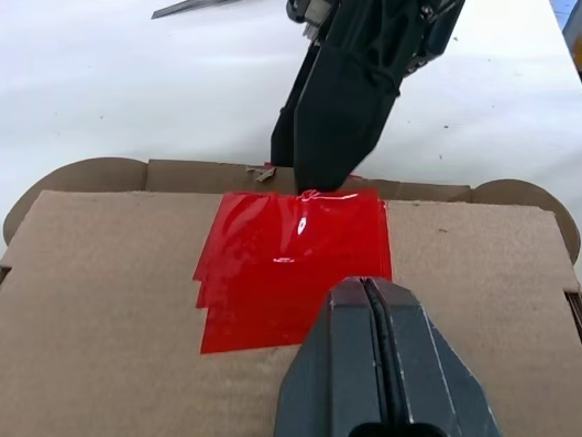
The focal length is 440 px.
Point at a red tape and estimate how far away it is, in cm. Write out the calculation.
Pixel: (278, 250)
Edges: (194, 275), (390, 256)
Span in the image = sqrt((390 - 194)**2 + (275 - 256)**2) = 197 px
Actual span ~ 5.2 cm
Distance = focal length * actual span / span in the image = 440 * 5.2 / 197 = 11.6 cm
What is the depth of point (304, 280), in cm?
11.2
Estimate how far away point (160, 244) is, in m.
0.12
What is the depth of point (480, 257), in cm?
11.7
